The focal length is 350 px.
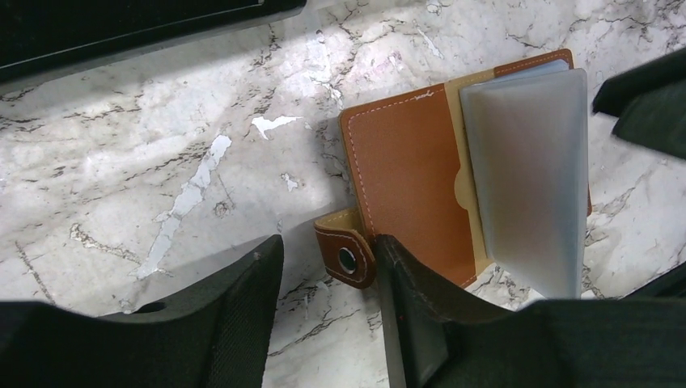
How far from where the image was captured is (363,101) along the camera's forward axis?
0.524 ft

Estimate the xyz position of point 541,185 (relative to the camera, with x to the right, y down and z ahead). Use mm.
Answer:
(82, -5, 147)

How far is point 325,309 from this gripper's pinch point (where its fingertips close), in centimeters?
3.8

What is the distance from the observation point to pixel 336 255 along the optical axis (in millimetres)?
147

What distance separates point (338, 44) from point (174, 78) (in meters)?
0.068

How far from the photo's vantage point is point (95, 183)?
12.4 cm

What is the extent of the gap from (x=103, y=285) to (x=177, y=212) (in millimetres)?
37

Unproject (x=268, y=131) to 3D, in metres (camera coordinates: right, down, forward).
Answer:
(-0.032, -0.028, 0.145)

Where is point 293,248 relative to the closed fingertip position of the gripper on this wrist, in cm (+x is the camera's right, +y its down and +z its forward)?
(-1.6, 0.4, 0.7)

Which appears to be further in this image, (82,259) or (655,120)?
(82,259)

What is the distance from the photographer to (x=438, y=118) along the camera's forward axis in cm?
16.2

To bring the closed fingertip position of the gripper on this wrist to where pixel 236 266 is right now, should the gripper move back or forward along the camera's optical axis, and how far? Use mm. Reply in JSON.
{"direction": "back", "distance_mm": 45}

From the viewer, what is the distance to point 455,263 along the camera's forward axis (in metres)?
0.177

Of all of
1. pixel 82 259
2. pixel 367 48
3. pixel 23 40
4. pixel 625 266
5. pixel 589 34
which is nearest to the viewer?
pixel 23 40

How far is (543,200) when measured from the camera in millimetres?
148

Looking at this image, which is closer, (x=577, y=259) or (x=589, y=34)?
(x=577, y=259)

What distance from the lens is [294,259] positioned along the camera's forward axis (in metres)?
0.157

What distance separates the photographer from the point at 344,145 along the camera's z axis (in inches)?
5.77

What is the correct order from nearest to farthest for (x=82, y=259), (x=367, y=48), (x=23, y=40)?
(x=23, y=40), (x=82, y=259), (x=367, y=48)

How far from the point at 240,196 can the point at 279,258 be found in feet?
0.109

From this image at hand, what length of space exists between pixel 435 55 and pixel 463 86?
21mm

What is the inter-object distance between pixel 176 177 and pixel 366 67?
93 mm

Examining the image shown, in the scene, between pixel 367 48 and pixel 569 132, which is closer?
pixel 569 132

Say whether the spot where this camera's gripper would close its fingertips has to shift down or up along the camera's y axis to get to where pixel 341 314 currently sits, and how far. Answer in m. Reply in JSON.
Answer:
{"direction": "down", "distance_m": 0.038}

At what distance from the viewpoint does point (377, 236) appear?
0.139m

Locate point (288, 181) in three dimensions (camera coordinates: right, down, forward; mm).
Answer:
(-25, -7, 151)
